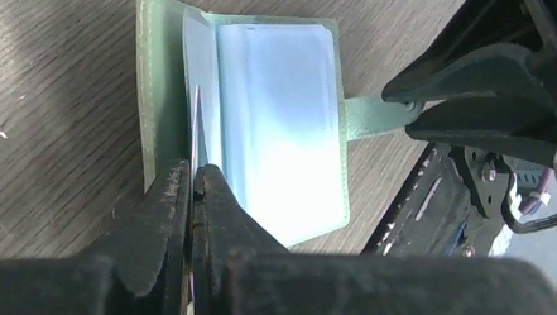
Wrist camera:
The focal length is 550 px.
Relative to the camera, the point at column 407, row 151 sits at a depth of 34 centimetres.
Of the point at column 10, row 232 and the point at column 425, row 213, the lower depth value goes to the point at column 10, row 232.
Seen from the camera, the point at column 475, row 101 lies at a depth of 25 centimetres.
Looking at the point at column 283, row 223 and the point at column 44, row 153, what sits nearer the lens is the point at column 44, row 153.
